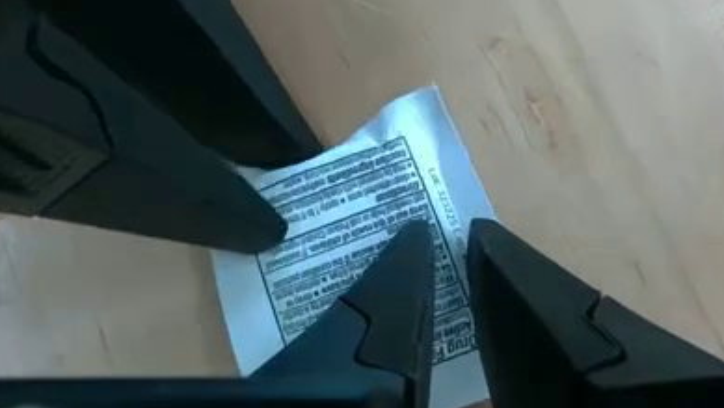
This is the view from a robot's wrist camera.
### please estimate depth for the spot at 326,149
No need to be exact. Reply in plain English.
The scene depth at the spot at 326,149 is 12 cm.

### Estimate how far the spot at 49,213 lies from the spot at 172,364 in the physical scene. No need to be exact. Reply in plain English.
From the spot at 172,364 to the spot at 49,213 it is 4 cm.

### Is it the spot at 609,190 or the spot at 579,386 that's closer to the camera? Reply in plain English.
Of the two, the spot at 609,190 and the spot at 579,386, the one nearest the camera is the spot at 579,386.

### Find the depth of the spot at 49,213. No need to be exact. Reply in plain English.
Along the camera's viewing axis, the spot at 49,213 is 9 cm out.

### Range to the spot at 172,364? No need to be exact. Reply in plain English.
The camera sees the spot at 172,364 at a depth of 12 cm.

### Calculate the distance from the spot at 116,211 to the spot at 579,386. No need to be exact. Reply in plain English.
The Euclidean distance from the spot at 116,211 to the spot at 579,386 measures 7 cm.

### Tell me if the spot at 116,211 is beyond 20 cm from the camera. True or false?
False

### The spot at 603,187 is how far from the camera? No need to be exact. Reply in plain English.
Looking through the camera, the spot at 603,187 is about 10 cm away.

